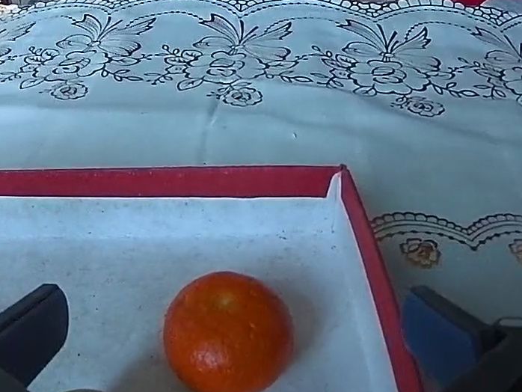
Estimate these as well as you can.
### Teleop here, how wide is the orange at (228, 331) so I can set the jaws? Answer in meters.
About 0.04 m.

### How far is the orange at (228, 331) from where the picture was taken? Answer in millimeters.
About 165 mm.

